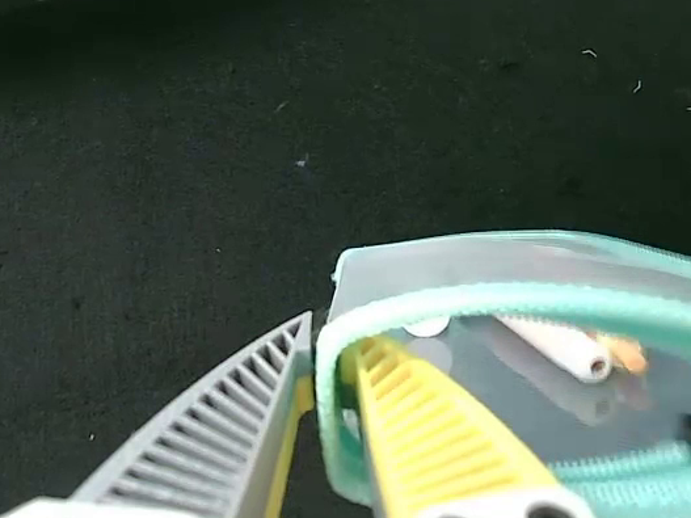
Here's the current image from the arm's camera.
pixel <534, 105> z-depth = 30 centimetres.
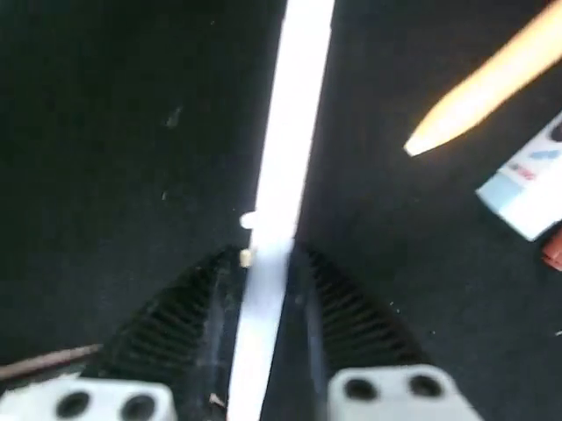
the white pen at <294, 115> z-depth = 12 centimetres.
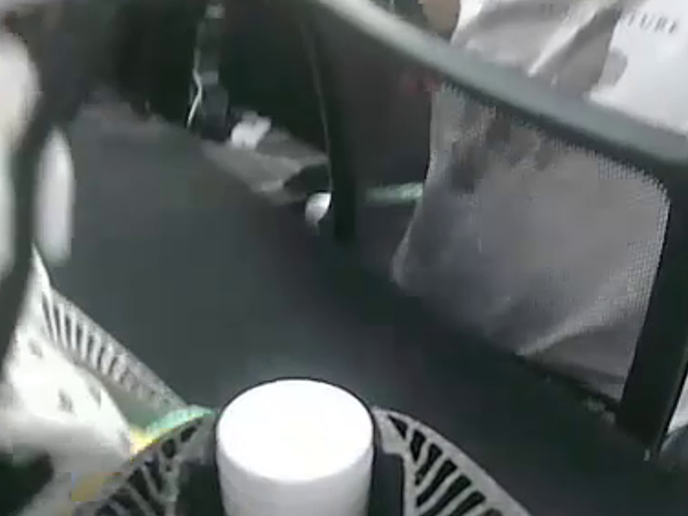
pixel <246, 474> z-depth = 11 centimetres.
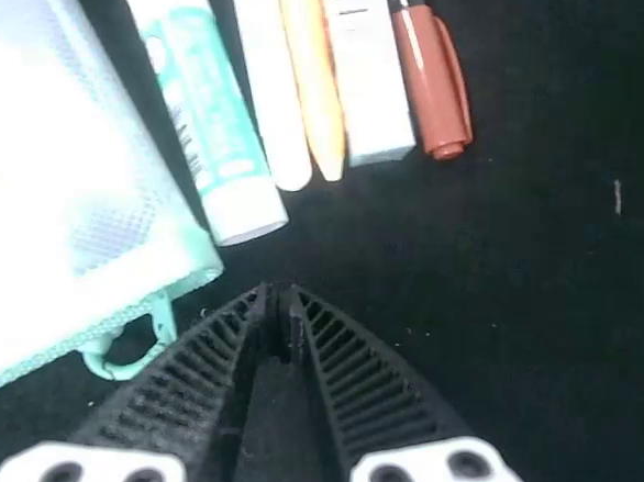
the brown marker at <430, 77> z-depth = 15 centimetres.
